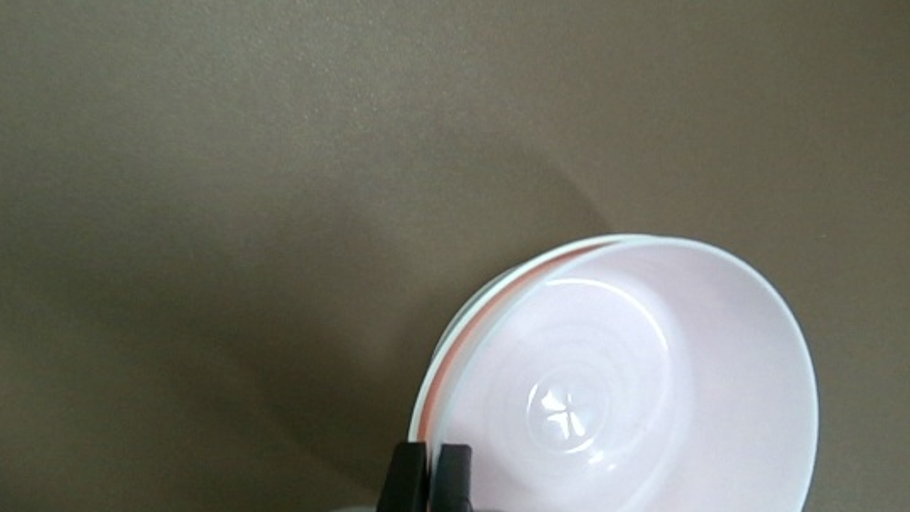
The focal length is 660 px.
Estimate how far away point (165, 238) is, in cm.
19.1
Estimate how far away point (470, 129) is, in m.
0.21
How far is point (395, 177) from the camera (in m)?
0.20
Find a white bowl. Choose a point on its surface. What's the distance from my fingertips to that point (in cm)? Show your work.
Where the fingertips would meet: at (431, 482), depth ≈ 16.4 cm
White bowl: at (624, 380), depth ≈ 21.1 cm
Ahead = object depth - fingertip depth = 21.1 - 16.4 = 4.7 cm
Right of the fingertips ≈ 5.9 cm
Down from the fingertips ≈ -1.5 cm
Straight-line distance = sqrt(ahead^2 + right^2 + down^2) = sqrt(4.7^2 + 5.9^2 + (-1.5)^2) = 7.7 cm
